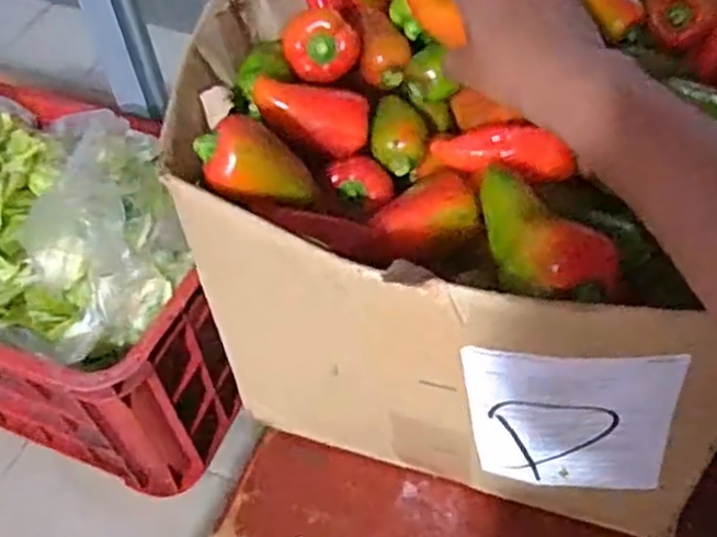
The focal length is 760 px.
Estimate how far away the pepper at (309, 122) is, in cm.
45.9
